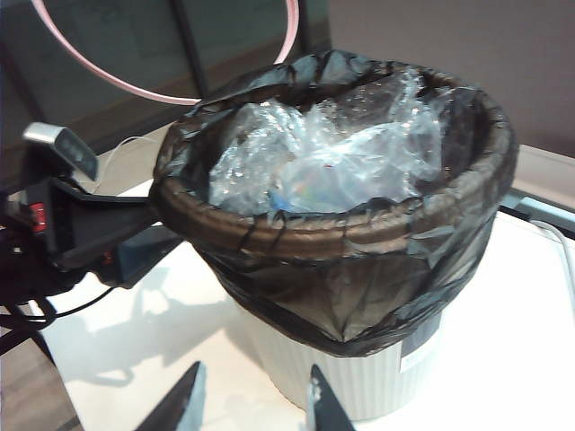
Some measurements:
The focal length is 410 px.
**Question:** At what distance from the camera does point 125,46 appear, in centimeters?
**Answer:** 263.9cm

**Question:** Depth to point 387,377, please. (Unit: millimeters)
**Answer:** 331mm

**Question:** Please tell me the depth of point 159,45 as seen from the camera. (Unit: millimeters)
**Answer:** 2767mm

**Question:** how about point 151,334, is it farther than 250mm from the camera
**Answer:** yes

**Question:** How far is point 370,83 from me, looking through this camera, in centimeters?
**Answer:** 34.9cm

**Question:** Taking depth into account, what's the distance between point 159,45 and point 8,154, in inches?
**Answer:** 45.9in

